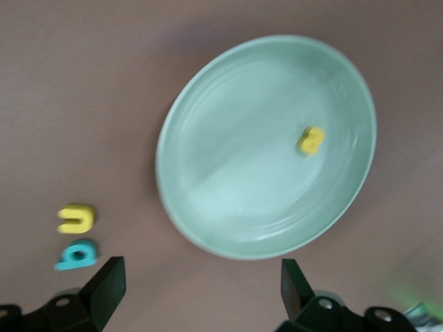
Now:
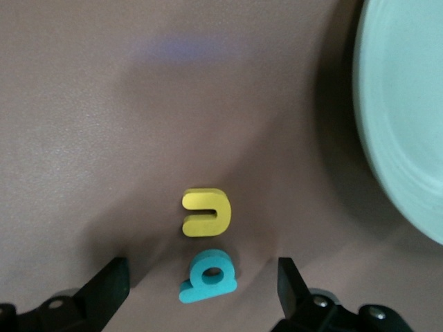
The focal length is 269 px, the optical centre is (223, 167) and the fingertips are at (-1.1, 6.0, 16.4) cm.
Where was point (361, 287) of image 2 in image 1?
[169, 267]
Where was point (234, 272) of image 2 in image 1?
[95, 254]
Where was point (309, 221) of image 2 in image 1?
[144, 229]
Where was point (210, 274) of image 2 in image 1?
[77, 255]
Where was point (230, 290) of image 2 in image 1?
[89, 264]
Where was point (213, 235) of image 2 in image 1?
[79, 233]
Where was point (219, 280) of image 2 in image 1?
[83, 258]
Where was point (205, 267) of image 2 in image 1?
[73, 251]
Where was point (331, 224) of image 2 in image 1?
[157, 232]
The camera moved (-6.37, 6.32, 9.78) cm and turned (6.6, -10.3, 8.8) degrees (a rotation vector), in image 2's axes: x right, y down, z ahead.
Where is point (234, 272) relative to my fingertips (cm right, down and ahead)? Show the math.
In image 1: (95, 254)
Lens distortion: small
Corrected for the turn = (95, 254) rotated by (-6.6, 10.3, -8.8) degrees = (162, 298)
Shift in x = 162 - 234 = -72 px
Pixels from centre = 162 - 223 = -61 px
Depth = (focal length * move right - pixels from centre * move ahead) / shift = (269 * (-6.37) - (-61) * 9.78) / (-72) = (-1713.53 - (-596.58)) / (-72) = -1116.95 / (-72) = 15.5 cm
Right of the camera = (x - centre x) * depth / focal length = (234 - 223) * 15.5 / 269 = 0.6 cm
Down from the camera = (y - centre y) * depth / focal length = (272 - 167) * 15.5 / 269 = 6.1 cm
From the fingertips = (right, down, depth) - fingertips = (0.6, 6.1, 15.5) - (-1.1, 6.0, 16.4) = (1.7, 0.1, -0.9) cm
Would closing now pinch that exact spot? yes
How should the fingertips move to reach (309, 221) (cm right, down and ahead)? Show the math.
In image 1: (144, 229)
Lens distortion: small
Corrected for the turn = (144, 229) rotated by (-6.6, 10.3, -8.8) degrees = (205, 268)
Shift in x = 205 - 309 = -104 px
Pixels from centre = 205 - 223 = -18 px
Depth = (focal length * move right - pixels from centre * move ahead) / shift = (269 * (-6.37) - (-18) * 9.78) / (-104) = (-1713.53 - (-176.04)) / (-104) = -1537.49 / (-104) = 14.8 cm
Right of the camera = (x - centre x) * depth / focal length = (309 - 223) * 14.8 / 269 = 4.7 cm
Down from the camera = (y - centre y) * depth / focal length = (221 - 167) * 14.8 / 269 = 3.0 cm
From the fingertips = (right, down, depth) - fingertips = (4.7, 3.0, 14.8) - (-1.1, 6.0, 16.4) = (5.8, -3.0, -1.6) cm
Would closing now pinch that exact spot? no
